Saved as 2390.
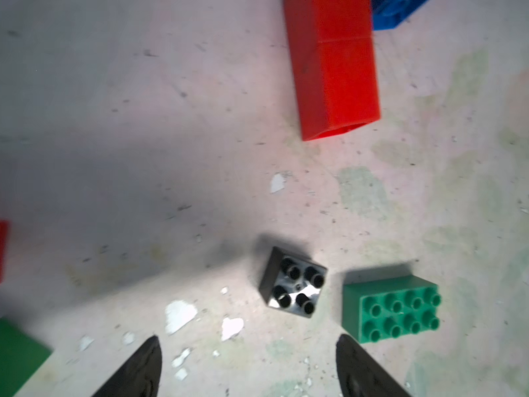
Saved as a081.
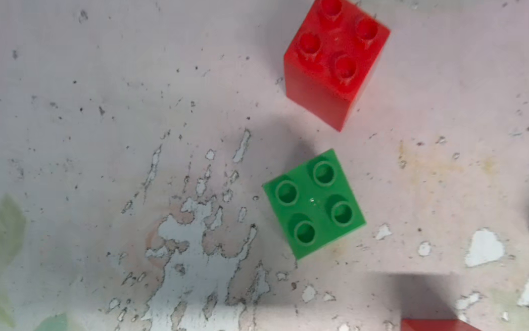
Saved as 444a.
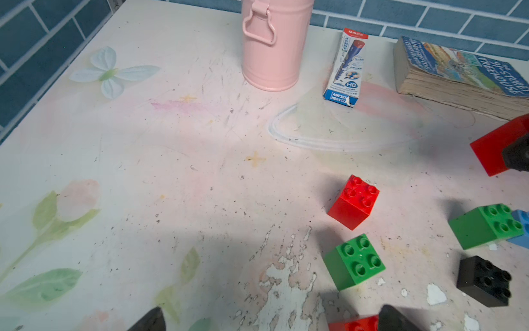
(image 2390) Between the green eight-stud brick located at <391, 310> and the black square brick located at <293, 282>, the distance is 7 centimeters.
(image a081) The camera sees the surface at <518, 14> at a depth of 17 centimeters.
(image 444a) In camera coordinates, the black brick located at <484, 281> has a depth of 19 centimeters.
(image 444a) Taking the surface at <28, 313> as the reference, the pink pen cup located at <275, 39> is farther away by 11 centimeters.
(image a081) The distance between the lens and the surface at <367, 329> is 16 centimeters.
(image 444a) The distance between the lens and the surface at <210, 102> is 33 centimeters.
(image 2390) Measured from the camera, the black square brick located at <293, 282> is 13 centimeters away.
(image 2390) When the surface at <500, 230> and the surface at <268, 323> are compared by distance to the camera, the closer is the surface at <268, 323>.
